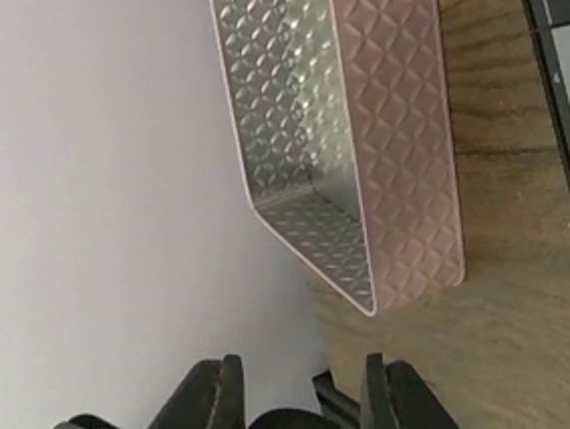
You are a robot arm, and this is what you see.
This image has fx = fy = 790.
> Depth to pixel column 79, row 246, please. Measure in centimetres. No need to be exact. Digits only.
64
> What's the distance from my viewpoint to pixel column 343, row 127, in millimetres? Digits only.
473
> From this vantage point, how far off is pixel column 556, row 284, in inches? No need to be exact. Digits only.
13
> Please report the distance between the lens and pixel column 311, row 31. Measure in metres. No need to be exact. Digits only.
0.47
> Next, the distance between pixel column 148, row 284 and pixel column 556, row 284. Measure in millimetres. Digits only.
407
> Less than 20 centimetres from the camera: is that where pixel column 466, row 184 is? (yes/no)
no
